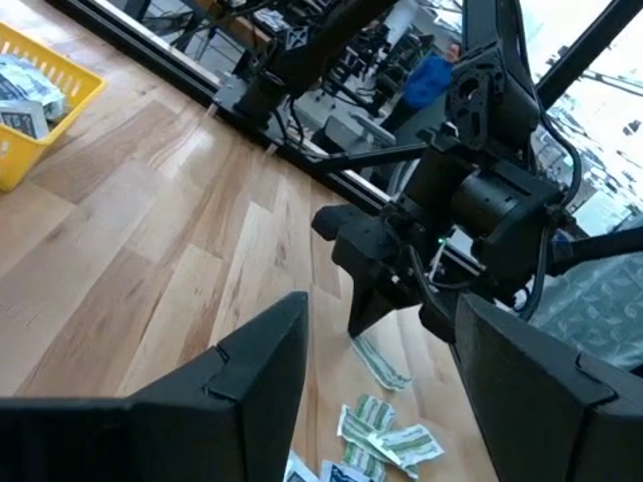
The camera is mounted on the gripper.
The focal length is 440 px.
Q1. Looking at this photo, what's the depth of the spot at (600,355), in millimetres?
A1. 2024

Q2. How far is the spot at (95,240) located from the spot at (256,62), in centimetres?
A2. 44.4

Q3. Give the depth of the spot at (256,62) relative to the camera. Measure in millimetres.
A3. 681

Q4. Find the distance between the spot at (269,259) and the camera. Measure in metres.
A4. 0.474

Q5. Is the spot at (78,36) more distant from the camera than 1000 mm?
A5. No.

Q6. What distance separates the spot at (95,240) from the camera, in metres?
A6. 0.341

